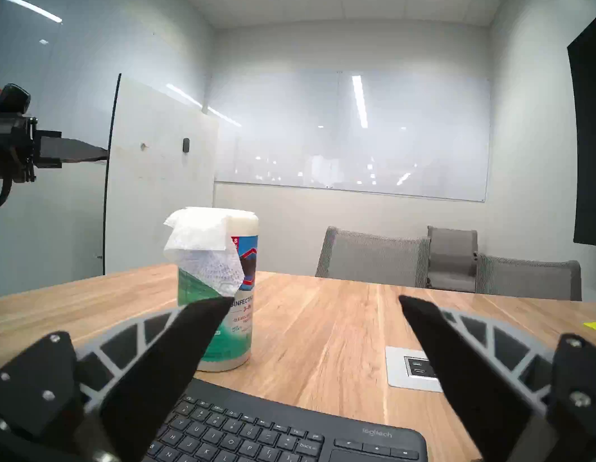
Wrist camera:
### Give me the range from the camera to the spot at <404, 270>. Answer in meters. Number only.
1.05

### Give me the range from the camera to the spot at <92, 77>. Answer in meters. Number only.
1.70

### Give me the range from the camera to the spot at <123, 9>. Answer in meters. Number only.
1.77

